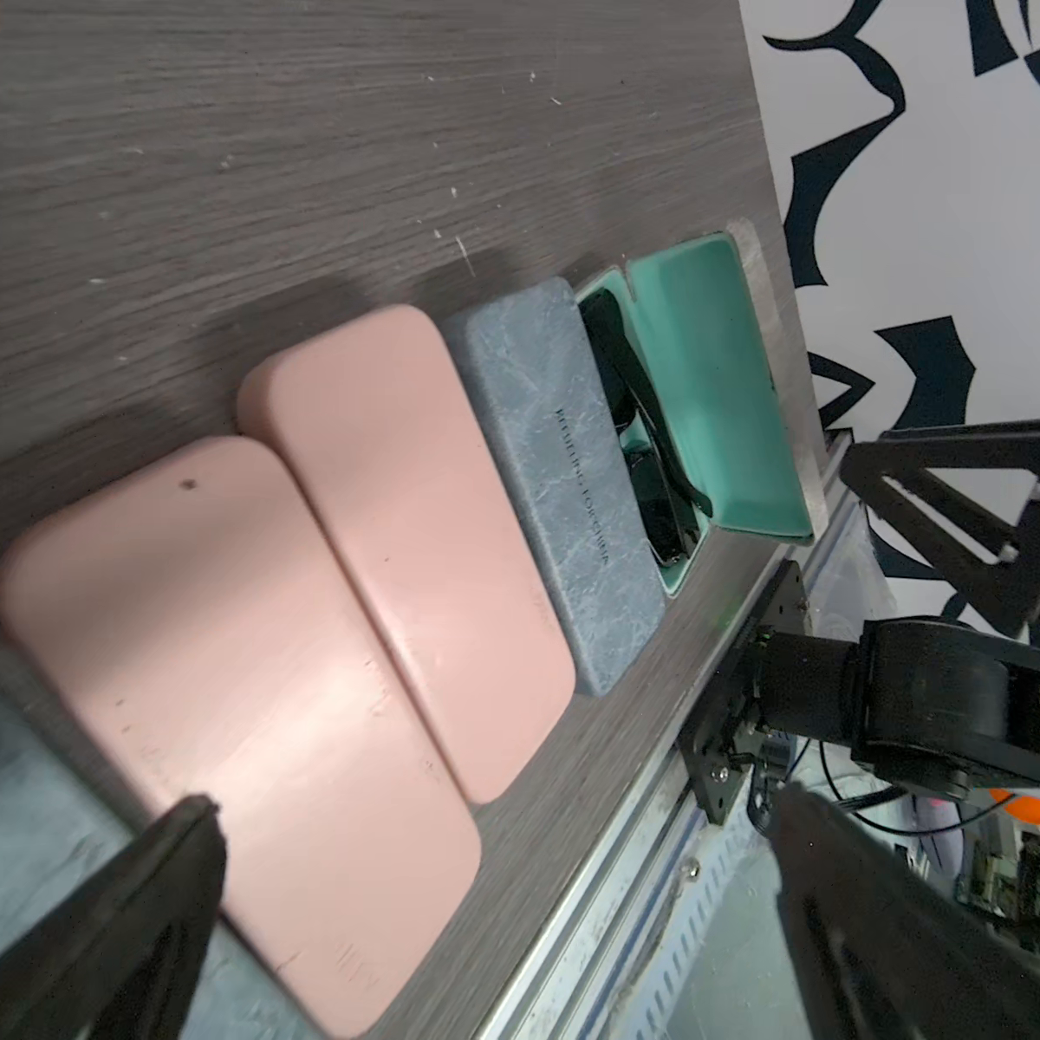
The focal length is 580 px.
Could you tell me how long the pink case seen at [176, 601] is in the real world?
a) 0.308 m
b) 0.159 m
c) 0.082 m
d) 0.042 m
b) 0.159 m

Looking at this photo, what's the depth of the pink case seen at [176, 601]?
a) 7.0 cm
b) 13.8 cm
b) 13.8 cm

